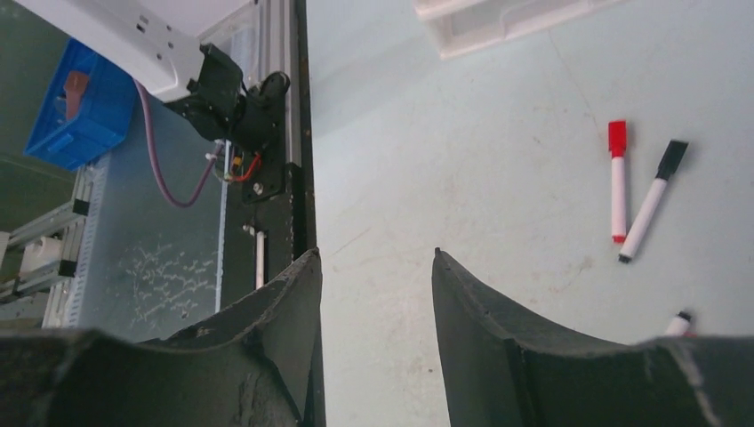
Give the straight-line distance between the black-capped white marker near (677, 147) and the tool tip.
28.3 centimetres
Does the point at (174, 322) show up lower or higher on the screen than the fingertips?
lower
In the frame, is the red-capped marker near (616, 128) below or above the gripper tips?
above
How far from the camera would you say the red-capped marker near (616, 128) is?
32.1 centimetres
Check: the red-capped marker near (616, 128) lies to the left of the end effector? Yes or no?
no
